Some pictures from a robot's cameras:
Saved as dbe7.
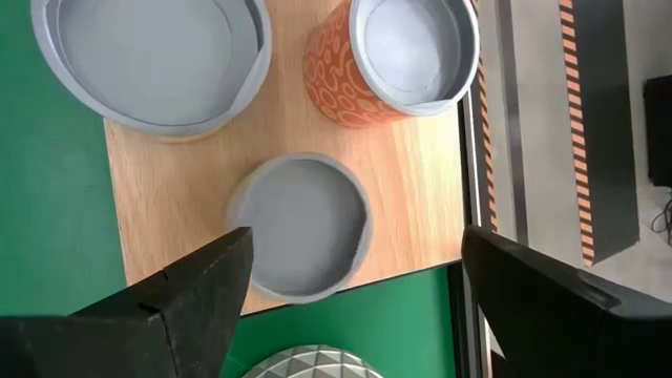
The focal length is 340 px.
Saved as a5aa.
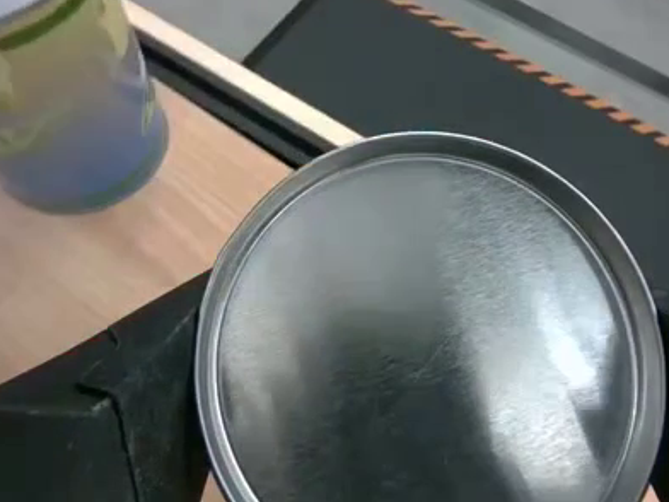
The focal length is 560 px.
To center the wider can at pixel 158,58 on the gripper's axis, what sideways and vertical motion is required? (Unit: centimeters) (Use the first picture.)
Left 6 cm / up 6 cm
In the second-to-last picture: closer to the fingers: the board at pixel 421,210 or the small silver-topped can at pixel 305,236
The small silver-topped can
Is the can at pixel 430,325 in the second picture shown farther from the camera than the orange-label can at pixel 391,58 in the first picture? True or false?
False
